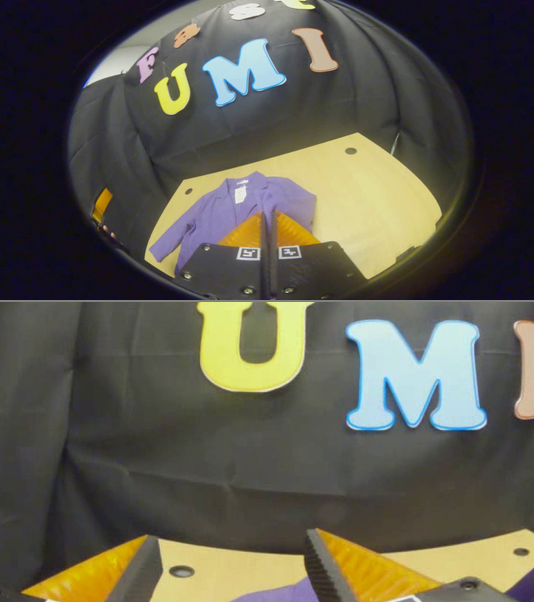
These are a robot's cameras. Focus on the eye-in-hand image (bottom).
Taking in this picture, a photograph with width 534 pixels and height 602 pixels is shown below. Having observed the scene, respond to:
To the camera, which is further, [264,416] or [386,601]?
[264,416]

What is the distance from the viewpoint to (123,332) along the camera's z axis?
3.045 ft

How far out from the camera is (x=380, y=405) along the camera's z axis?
2.578ft

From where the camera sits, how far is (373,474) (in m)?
0.803

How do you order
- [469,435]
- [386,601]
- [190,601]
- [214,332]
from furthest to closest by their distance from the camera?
1. [214,332]
2. [469,435]
3. [190,601]
4. [386,601]

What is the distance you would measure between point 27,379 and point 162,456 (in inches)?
22.51

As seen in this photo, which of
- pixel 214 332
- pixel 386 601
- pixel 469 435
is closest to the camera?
pixel 386 601

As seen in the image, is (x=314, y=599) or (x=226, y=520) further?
(x=226, y=520)

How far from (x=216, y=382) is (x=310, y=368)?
284 mm

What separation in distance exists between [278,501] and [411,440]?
0.417 m

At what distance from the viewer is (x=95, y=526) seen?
99.0 cm

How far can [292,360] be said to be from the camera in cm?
83.4

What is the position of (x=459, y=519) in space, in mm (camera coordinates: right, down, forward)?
(582, 261, 774)

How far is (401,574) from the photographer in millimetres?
110

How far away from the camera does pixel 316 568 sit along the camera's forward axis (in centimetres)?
13.8

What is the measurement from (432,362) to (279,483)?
1.916 feet

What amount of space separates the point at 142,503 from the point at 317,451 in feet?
1.933

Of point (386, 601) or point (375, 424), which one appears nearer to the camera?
point (386, 601)

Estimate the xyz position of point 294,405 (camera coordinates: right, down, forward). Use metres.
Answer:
(0.078, -0.144, 0.837)

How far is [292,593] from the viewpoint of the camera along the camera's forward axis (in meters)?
0.616

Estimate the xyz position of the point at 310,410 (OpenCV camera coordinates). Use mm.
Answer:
(120, -127, 830)

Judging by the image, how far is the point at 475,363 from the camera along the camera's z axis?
71.2 cm

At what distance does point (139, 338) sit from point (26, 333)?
16.88 inches
